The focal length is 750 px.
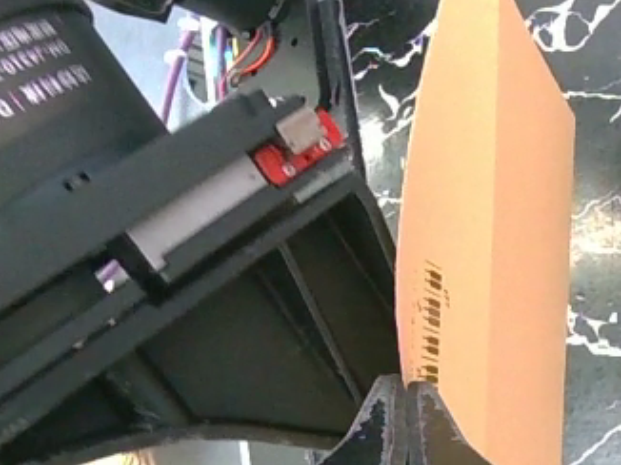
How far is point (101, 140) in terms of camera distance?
0.15 meters

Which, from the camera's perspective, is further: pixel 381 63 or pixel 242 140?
pixel 381 63

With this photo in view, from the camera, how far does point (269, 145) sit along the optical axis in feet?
0.50

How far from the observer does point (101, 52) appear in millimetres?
156

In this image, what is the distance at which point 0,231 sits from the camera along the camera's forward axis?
0.13 meters

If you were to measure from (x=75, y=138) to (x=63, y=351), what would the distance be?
0.04 metres

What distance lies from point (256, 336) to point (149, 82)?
48.2cm

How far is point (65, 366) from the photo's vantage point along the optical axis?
0.428 feet

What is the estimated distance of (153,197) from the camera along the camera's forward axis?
13.7 cm

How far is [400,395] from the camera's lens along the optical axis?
132 mm

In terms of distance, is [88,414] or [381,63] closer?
[88,414]

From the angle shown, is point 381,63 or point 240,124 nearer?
point 240,124

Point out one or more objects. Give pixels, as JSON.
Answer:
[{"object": "envelope", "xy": [494, 252]}]

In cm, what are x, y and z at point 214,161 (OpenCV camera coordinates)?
(-1.7, -1.3, 14.2)

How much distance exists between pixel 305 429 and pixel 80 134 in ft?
0.24

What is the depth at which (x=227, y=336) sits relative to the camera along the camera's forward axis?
153 millimetres

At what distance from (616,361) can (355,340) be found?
178 millimetres

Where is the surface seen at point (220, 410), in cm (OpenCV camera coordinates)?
(-1.8, 3.6, 15.0)
